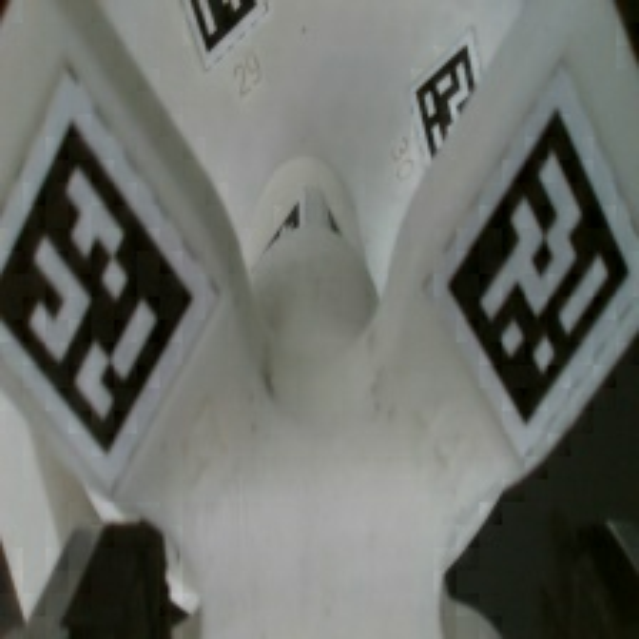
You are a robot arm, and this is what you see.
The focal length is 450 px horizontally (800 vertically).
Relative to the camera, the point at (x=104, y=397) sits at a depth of 6.5 cm.
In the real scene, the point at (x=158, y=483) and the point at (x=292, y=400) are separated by 2.1 cm, point to point.
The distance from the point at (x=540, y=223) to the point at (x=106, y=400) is 6.4 cm.
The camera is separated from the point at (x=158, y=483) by 6.7 cm.
